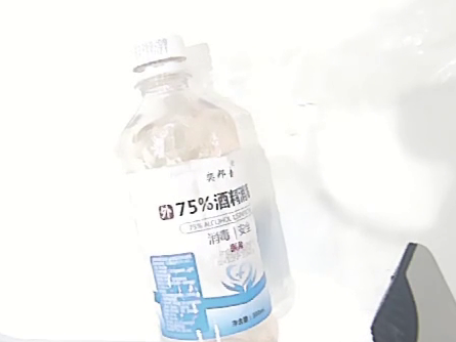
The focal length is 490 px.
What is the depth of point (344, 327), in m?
0.287
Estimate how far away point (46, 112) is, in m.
0.323
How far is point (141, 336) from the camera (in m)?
0.339
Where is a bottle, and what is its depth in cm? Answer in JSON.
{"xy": [180, 151], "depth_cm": 24.2}
